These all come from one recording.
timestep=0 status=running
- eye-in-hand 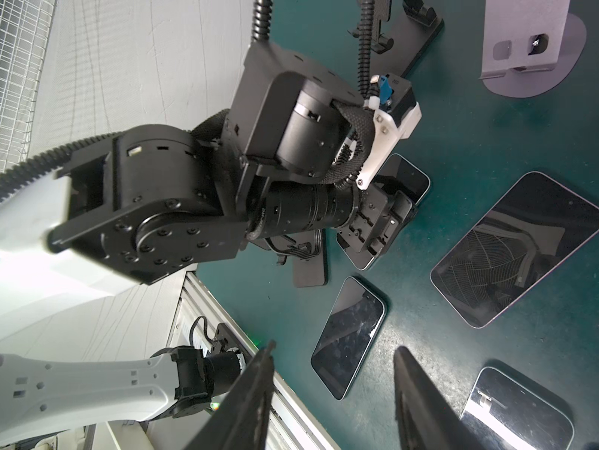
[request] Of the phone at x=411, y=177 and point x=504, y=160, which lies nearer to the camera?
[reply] point x=504, y=160
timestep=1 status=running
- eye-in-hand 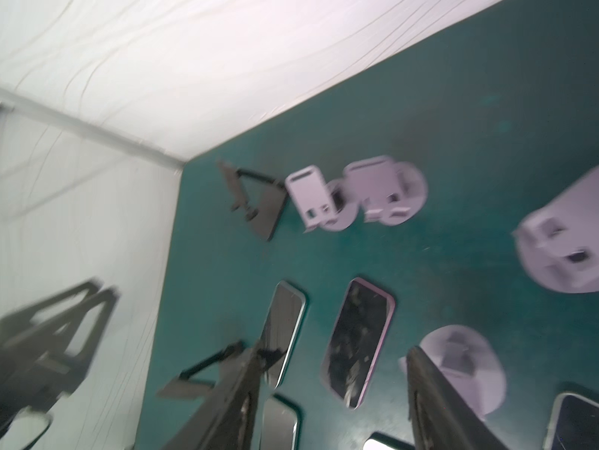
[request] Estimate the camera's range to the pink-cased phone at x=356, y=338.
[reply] 34.3 centimetres
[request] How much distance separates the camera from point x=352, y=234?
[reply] 38.6 centimetres
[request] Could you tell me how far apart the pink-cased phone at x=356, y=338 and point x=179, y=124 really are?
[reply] 64.5 centimetres
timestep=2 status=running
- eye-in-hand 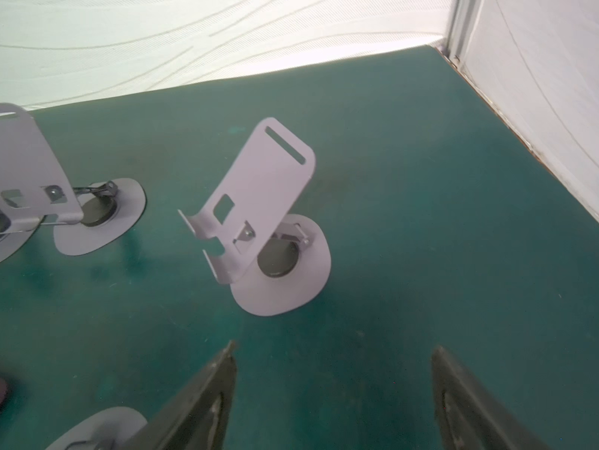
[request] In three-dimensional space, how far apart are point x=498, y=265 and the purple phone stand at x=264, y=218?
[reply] 17.6 centimetres
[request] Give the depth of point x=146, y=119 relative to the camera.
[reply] 36.7 centimetres
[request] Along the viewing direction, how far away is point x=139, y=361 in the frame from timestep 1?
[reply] 75.3 centimetres
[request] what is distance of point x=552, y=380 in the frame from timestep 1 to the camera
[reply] 21.0 centimetres
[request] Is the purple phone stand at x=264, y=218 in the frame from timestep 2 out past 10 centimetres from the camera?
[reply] yep
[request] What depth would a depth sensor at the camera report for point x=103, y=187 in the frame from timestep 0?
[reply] 16.0 centimetres
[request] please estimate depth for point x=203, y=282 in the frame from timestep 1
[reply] 64.0 centimetres
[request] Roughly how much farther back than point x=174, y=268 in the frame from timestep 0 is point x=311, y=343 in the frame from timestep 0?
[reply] 23.3 centimetres
